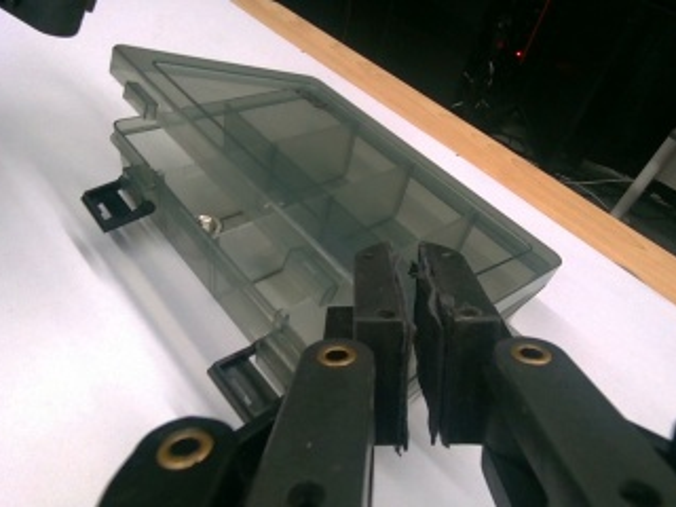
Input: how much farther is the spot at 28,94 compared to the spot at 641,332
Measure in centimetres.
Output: around 5.1 cm
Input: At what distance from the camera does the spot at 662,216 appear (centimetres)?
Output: around 171.8 cm
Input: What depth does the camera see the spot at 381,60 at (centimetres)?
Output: around 153.0 cm
